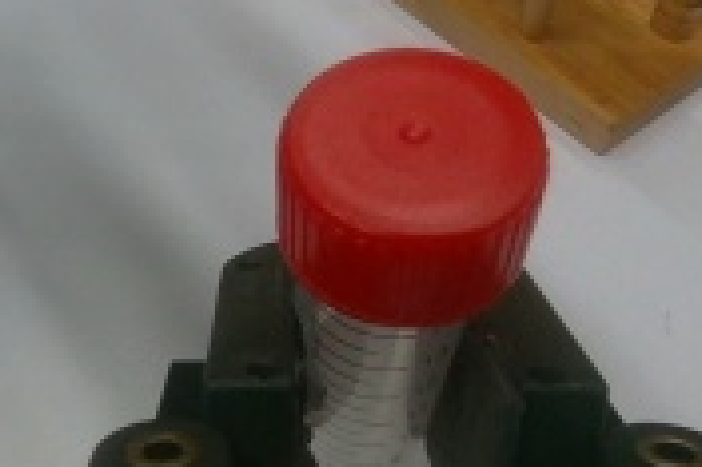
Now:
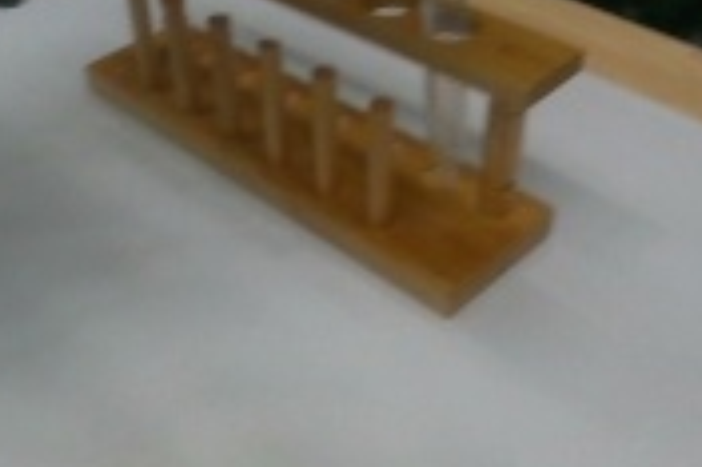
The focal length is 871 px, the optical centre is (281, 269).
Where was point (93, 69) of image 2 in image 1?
out of view
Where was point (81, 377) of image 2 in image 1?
[171, 182]
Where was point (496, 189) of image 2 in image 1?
[683, 4]
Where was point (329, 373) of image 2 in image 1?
hidden
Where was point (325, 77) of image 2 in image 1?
out of view
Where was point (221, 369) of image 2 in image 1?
hidden
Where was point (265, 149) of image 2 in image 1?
out of view
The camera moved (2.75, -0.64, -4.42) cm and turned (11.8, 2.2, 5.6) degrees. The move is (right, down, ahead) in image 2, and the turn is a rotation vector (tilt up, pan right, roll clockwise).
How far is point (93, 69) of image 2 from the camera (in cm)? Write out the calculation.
Same point in image 1: out of view, so can't triangulate
Depth ≈ 44.8 cm
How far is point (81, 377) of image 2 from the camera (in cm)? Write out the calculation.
Same point in image 1: (171, 182)
Lens distortion: small
With the camera's turn undone = (171, 182) rotated by (-11.8, -2.2, -5.6) degrees = (137, 375)
Parallax in x = 137 − 81 = 56 px
Pixels from centre = 137 − 281 = -144 px
Depth = (focal length × move right − pixels from centre × move ahead) / parallax = (871 × 2.75 − (-144) × (-4.42)) / 56 = (2395.25 − 636.48) / 56 = 1758.77 / 56 = 31.4 cm
